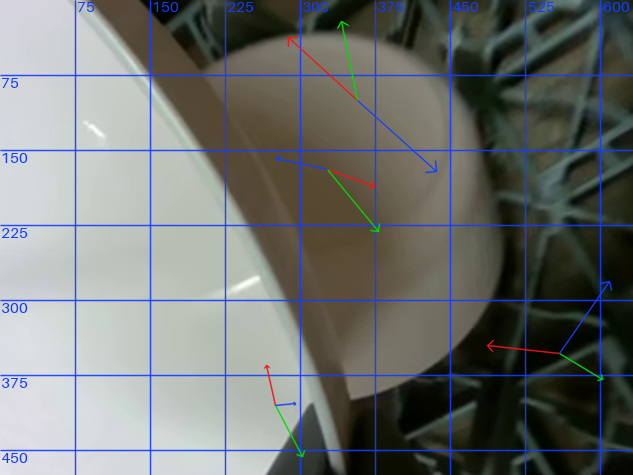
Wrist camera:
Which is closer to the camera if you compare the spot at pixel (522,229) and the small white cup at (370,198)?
small white cup at (370,198)
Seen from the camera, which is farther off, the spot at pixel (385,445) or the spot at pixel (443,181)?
spot at pixel (443,181)
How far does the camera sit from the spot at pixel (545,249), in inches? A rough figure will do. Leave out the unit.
9
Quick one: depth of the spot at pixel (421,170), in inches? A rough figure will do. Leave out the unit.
6
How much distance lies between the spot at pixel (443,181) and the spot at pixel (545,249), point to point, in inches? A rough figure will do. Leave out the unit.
3
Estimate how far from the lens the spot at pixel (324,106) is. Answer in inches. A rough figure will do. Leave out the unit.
7
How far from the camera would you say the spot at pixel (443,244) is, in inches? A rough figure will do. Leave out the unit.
6
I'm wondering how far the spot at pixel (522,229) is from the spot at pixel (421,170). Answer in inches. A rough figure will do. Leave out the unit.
3
